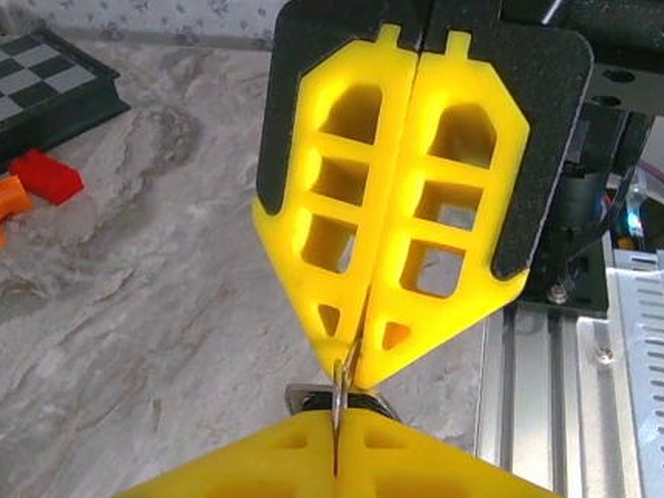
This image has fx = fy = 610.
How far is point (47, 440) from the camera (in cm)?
37.2
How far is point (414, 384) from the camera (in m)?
0.385
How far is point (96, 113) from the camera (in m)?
0.626
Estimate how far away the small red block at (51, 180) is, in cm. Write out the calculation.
Physical size ≈ 6.6 cm
Opposite edges: (13, 160), (75, 193)
Apparent size = √((75 − 13)² + (193 − 160)²) = 70 px
Distance = focal length × physical size / apparent size = 610 × 6.6 / 70 = 57.5 cm
